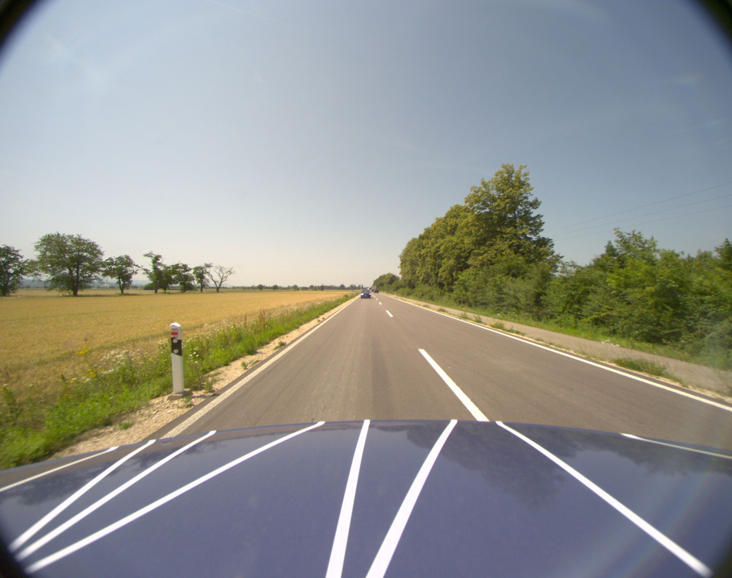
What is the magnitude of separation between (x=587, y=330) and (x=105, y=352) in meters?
17.5

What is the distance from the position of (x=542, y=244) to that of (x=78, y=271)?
324 ft

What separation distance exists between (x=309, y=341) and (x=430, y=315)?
32.0 feet

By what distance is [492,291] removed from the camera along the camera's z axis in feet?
63.5

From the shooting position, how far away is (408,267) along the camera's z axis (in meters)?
62.4

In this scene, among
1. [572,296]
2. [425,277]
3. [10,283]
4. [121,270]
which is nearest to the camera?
[572,296]

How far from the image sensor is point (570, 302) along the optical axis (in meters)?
12.4

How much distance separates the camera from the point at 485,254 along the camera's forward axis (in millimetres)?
25306

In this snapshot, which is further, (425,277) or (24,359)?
(425,277)

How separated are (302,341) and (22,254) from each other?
92003 mm

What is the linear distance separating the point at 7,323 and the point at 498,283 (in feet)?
95.1

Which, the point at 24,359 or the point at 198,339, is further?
the point at 198,339

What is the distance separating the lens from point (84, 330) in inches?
457

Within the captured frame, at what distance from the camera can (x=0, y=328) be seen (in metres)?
12.2

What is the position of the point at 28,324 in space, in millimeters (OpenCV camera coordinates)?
(-17561, 1709, 13319)

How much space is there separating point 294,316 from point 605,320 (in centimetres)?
1522

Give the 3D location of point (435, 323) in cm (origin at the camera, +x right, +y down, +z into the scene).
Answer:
(327, 153, 1242)

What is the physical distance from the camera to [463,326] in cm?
1157

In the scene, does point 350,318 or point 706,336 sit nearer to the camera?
point 706,336

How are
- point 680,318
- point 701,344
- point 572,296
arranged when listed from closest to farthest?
point 701,344, point 680,318, point 572,296

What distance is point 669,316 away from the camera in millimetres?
7866

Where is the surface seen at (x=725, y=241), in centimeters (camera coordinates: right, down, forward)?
(1863, -260, 1337)

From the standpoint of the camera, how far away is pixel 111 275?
65.6 meters
